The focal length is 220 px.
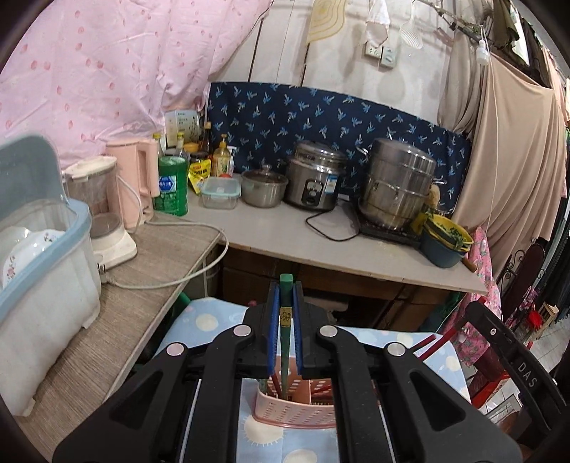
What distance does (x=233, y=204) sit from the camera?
0.77 metres

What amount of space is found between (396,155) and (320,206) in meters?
0.36

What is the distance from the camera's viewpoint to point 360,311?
1055mm

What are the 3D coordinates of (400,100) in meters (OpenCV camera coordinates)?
(0.630, -0.712, 0.920)

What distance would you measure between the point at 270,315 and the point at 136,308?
36.4 centimetres

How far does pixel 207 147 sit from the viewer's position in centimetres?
92.6

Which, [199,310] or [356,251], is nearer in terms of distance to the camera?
[199,310]

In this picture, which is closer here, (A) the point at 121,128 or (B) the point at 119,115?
(B) the point at 119,115

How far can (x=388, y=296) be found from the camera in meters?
0.79

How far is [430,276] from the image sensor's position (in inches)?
24.93

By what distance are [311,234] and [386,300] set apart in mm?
471

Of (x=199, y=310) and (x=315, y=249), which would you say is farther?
(x=315, y=249)

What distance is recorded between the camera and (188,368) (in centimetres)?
6.4

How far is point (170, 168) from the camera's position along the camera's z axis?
569 millimetres

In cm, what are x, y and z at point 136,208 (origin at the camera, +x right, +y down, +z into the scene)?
(-40.6, -6.2, 49.6)

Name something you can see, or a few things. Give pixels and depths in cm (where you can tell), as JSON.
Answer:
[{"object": "blender", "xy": [103, 214], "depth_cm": 41.0}, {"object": "small lidded pot", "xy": [264, 187], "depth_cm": 80.1}, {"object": "pink kettle", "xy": [137, 182], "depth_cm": 47.5}, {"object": "grey counter", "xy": [303, 242], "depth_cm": 67.9}, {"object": "dish rack box", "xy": [39, 256]}, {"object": "rice cooker", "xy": [315, 185], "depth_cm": 82.1}]

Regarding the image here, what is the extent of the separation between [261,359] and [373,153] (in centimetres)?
83.1

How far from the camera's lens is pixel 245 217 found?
756 millimetres
